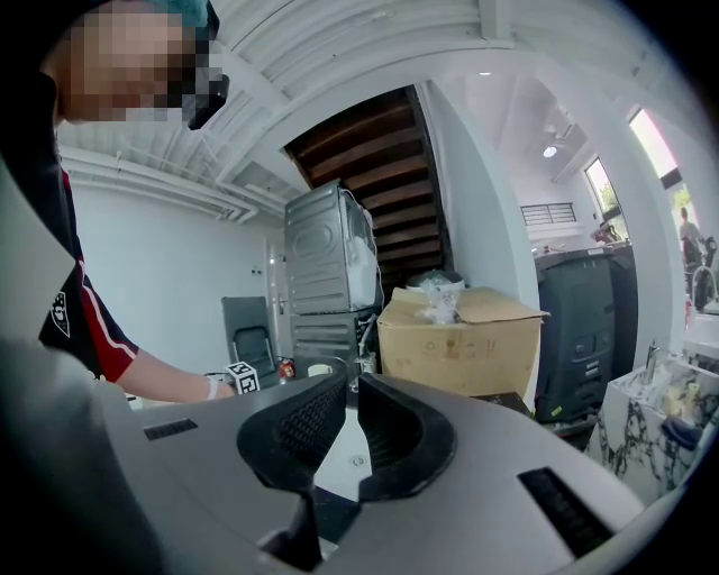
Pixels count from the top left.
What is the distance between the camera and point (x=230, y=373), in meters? 0.35
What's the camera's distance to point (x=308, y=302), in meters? 1.05
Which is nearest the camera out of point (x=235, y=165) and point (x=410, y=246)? point (x=235, y=165)
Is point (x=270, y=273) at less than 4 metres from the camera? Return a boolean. True
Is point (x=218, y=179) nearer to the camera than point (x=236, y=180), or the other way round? point (x=218, y=179)
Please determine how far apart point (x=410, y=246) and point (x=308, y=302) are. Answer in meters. 1.73
